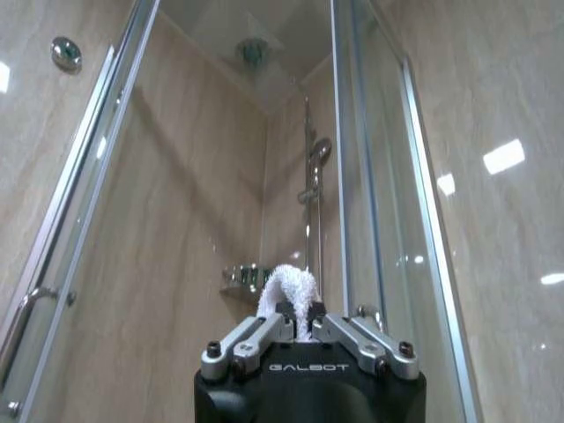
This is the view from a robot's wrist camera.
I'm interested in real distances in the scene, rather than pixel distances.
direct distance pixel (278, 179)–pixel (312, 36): 0.6 metres.
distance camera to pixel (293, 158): 1.6 metres.
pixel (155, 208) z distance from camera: 1.2 metres.
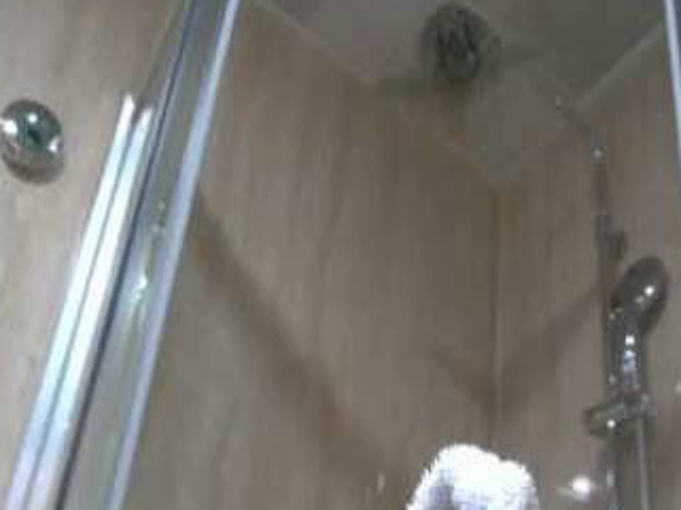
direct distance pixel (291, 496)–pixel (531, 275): 0.7 metres.
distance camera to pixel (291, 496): 1.2 metres.
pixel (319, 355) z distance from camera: 1.4 metres.
